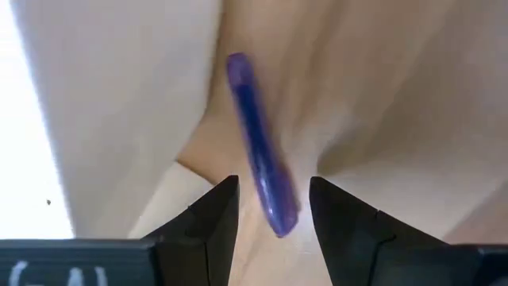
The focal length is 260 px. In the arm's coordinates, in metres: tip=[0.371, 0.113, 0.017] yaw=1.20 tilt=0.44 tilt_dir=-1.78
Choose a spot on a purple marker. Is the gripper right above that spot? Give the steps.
Purple marker: pixel (258, 142)
Spot straight below the gripper: (288, 177)
Error right in the image ≈ -0.013 m
Error up in the image ≈ 0.017 m
Image right, in the arm's axes = (cos(yaw), sin(yaw)) = (cos(1.20), sin(1.20)) = (0.362, 0.932)
Image up, in the arm's axes = (-sin(yaw), cos(yaw)) = (-0.932, 0.362)
Move = error right × image right + error up × image up = -0.013 × (0.362, 0.932) + 0.017 × (-0.932, 0.362) = (-0.021, -0.006) m
Target = tip + move = (0.371, 0.113) + (-0.021, -0.006) = (0.350, 0.107) m
Length of the move = √((-0.021)² + (-0.006)²) = 0.022 m
Lined up (within 0.02 m)? 0.022 ≥ 0.02, so no
